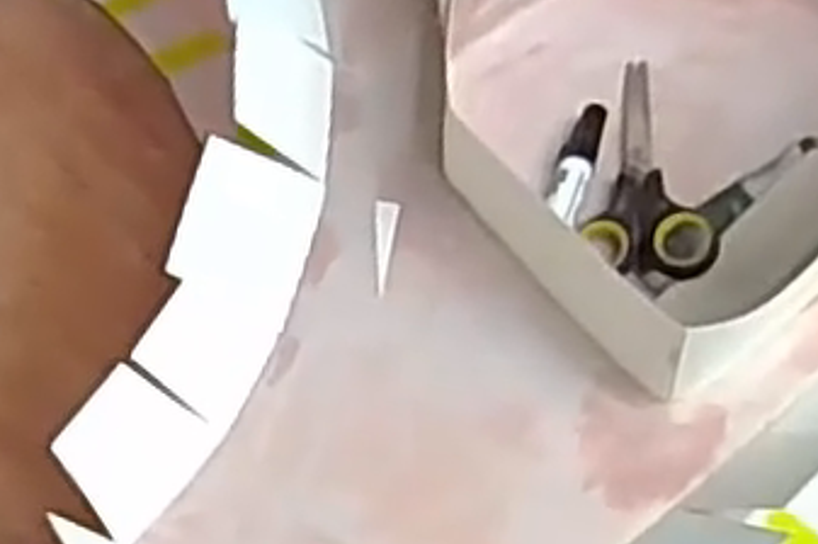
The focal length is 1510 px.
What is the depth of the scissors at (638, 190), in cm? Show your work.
Edges: (626, 67), (710, 269)
Physical span across the view ≈ 10.0 cm
Apparent span = √((710 - 626)² + (269 - 67)²) = 219 px
Depth = focal length × physical span / apparent span = 1510 × 10.0 / 219 = 68.9 cm
